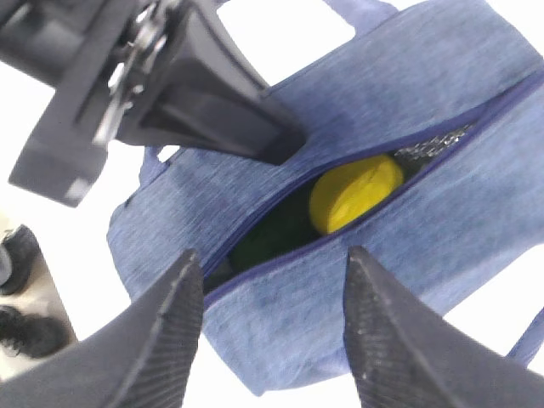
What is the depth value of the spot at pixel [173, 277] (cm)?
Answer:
10.0
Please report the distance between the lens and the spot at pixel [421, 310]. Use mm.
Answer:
86
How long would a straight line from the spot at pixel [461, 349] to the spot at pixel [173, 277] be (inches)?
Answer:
2.5
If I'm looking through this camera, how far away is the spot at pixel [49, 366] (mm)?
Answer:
67
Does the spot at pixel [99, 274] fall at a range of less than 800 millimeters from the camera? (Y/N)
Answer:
Y
